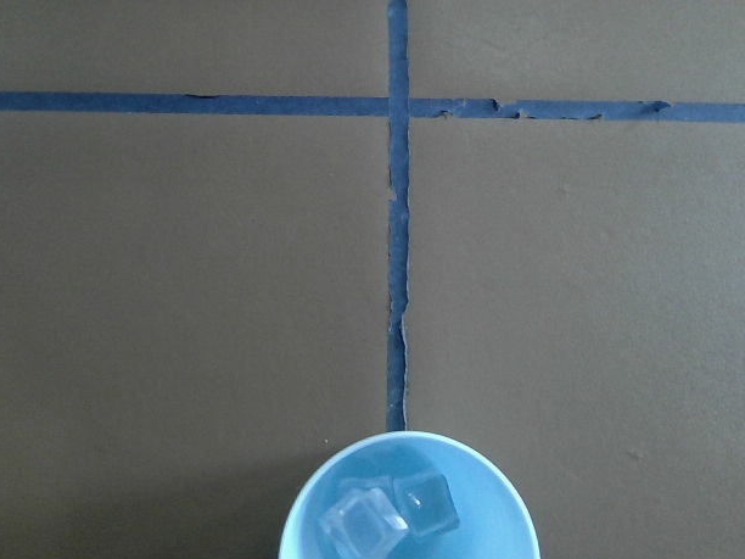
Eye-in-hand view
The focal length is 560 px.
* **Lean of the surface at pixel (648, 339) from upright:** 90 deg
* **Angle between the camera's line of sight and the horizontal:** 80 deg
